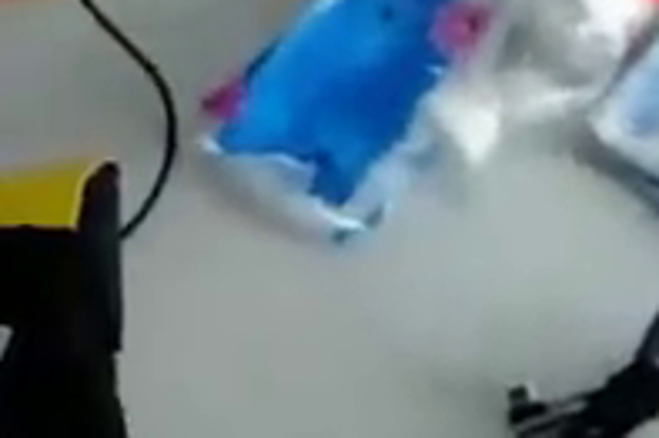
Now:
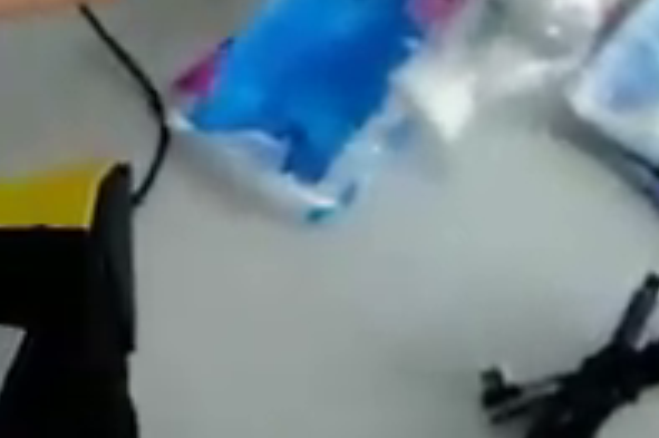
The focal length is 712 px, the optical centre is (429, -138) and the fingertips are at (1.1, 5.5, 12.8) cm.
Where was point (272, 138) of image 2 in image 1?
[299, 161]
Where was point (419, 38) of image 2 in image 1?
[444, 65]
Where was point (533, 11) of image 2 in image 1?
[556, 39]
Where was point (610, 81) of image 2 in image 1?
[632, 108]
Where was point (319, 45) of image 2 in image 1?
[346, 70]
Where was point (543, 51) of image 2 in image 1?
[567, 79]
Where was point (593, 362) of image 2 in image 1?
[617, 380]
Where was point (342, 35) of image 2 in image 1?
[368, 60]
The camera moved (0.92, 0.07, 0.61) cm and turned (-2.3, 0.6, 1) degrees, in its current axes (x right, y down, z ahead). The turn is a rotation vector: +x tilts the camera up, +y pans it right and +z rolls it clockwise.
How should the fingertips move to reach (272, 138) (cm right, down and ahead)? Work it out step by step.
Same point in image 1: (299, 161)
Lens distortion: too large to triangulate
Estimated depth ≈ 25.8 cm
Right of the camera ≈ -6.1 cm
Down from the camera ≈ 10.8 cm
Offset = (right, down, depth) - fingertips = (-6.1, 10.8, 25.8) - (1.1, 5.5, 12.8) = (-7.2, 5.3, 13.0) cm
Is that point where the fingertips would close? no
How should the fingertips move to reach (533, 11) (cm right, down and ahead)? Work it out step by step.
Same point in image 1: (556, 39)
Lens distortion: too large to triangulate
Estimated depth ≈ 25.2 cm
Right of the camera ≈ 3.8 cm
Down from the camera ≈ 5.4 cm
Offset = (right, down, depth) - fingertips = (3.8, 5.4, 25.2) - (1.1, 5.5, 12.8) = (2.7, -0.1, 12.4) cm
Is that point where the fingertips would close? no
